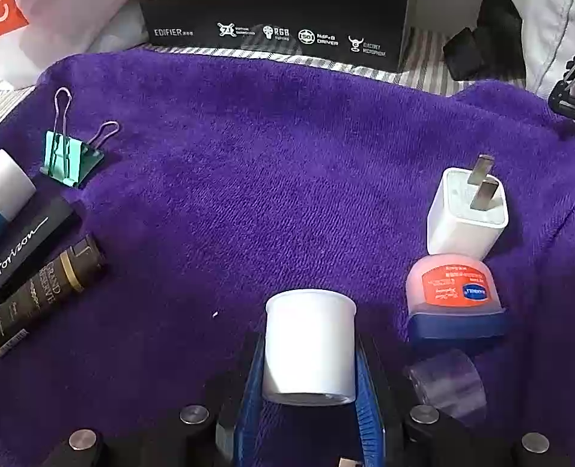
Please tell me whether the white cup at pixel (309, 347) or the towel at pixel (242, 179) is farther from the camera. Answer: The towel
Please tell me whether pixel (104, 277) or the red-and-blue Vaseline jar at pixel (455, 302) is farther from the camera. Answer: Pixel (104, 277)
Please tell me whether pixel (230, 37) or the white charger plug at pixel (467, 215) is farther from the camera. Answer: Pixel (230, 37)
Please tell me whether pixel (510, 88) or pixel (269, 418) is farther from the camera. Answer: Pixel (510, 88)
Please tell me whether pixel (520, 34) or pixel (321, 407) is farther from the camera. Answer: Pixel (520, 34)
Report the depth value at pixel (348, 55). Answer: 23.1 centimetres
